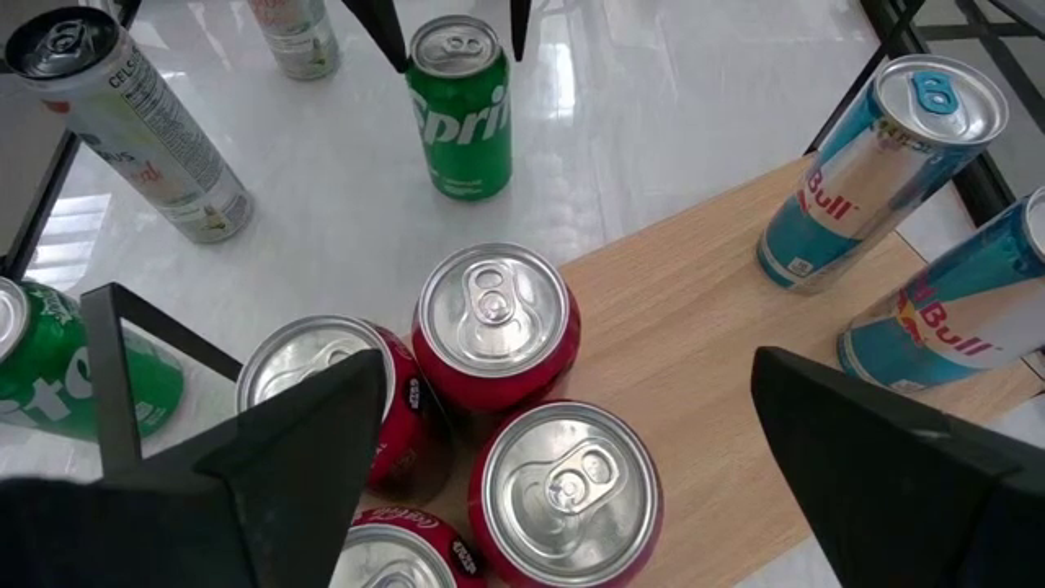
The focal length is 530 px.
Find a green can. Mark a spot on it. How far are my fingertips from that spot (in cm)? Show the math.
Where the fingertips would meet: pixel (573, 382), depth ≈ 10.9 cm
Green can: pixel (459, 62), depth ≈ 30.8 cm
Ahead = object depth - fingertip depth = 30.8 - 10.9 = 19.9 cm
Right of the fingertips ≈ -4.7 cm
Down from the fingertips ≈ -15.2 cm
Total distance = √(ahead² + right² + down²) = √(19.9² + (-4.7)² + (-15.2)²) = 25.5 cm
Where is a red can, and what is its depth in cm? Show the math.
Pixel: (564, 490)
Edges: (469, 493), (662, 493)
Span in the image = 662 - 469 = 193 px
Real span ≈ 6.2 cm
Depth = focal length × real span / span in the image = 530 × 6.2 / 193 = 17.0 cm
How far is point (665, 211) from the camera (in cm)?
41.0
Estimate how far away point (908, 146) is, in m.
0.22
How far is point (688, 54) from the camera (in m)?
0.49
